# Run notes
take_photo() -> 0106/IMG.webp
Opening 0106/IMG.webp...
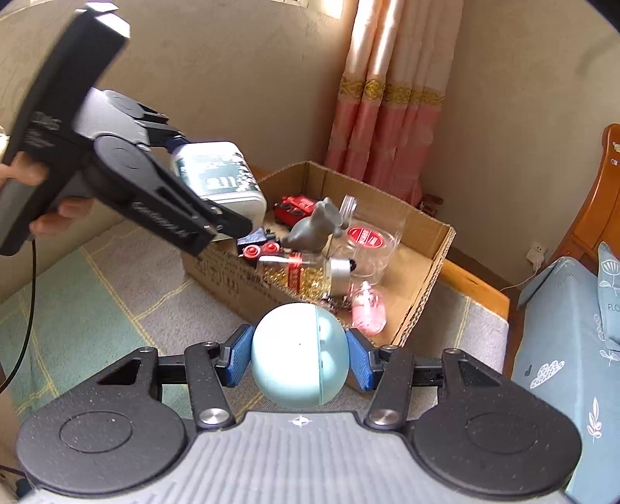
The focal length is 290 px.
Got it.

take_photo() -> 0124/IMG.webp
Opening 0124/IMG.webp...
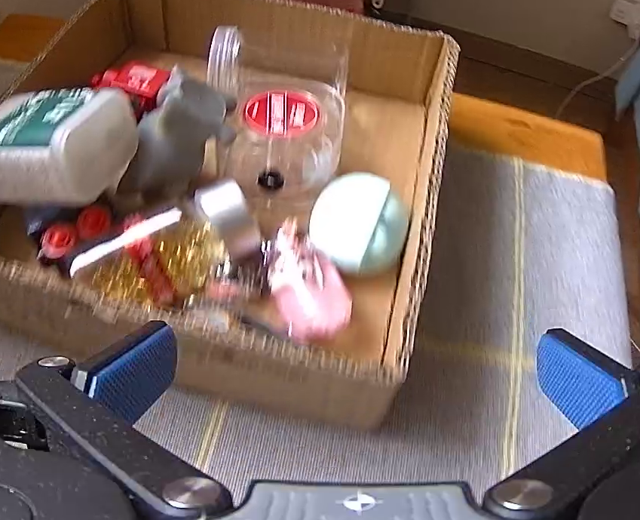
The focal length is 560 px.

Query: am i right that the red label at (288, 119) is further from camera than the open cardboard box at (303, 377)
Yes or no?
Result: yes
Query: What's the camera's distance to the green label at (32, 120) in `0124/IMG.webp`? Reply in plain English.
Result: 0.248 m or so.
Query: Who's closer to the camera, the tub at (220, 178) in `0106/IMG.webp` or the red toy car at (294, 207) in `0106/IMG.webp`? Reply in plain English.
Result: the tub
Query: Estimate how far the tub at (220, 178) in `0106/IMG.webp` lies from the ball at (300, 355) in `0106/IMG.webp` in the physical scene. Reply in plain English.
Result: ~0.145 m
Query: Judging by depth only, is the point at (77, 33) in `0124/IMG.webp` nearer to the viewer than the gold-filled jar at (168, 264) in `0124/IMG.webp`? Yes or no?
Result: no
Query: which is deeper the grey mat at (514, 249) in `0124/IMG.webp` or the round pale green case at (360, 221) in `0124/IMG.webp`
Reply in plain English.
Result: I think the grey mat.
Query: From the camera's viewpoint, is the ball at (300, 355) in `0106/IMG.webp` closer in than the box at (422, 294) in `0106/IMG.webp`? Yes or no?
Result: yes
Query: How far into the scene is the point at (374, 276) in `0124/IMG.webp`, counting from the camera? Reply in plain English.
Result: Looks like 0.303 m.
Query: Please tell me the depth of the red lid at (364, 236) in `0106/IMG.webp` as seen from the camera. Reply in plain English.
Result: 0.337 m.
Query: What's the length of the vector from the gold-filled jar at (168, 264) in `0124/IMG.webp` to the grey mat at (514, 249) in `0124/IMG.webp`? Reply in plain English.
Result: About 0.213 m.
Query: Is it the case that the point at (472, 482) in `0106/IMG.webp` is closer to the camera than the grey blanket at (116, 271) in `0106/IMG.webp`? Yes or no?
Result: yes
